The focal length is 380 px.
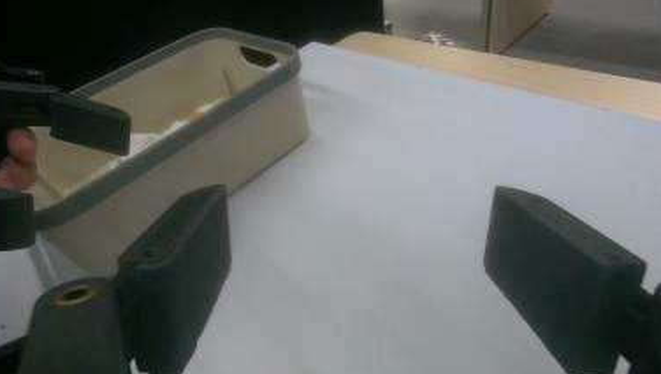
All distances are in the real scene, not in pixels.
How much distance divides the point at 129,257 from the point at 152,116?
453 mm

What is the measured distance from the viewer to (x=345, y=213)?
0.31 m

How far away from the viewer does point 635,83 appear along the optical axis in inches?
15.68

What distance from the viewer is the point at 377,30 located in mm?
1460

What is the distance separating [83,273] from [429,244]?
0.941 feet

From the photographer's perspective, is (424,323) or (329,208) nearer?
(424,323)

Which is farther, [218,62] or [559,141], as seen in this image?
[218,62]

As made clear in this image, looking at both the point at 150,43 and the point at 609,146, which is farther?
the point at 150,43

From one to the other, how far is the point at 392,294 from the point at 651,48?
1956mm

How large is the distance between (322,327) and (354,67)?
0.35 m

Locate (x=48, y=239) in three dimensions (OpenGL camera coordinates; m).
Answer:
(-0.201, -0.038, -0.267)

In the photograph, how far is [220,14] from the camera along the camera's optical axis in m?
1.06

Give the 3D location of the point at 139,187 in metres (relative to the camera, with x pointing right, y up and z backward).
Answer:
(-0.143, 0.000, -0.284)

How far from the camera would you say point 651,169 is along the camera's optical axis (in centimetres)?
28.8

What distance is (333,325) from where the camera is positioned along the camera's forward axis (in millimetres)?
245

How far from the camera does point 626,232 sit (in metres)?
0.25

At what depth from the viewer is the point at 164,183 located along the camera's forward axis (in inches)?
11.72

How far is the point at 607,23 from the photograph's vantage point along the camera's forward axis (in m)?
1.79

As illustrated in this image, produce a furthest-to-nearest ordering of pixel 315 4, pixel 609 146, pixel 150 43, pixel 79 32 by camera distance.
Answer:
1. pixel 315 4
2. pixel 150 43
3. pixel 79 32
4. pixel 609 146

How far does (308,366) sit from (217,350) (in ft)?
0.21

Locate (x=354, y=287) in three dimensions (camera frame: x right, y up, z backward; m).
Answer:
(0.016, -0.068, -0.263)

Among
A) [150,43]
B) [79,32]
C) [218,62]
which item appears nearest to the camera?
[218,62]

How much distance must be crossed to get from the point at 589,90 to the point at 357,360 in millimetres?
373
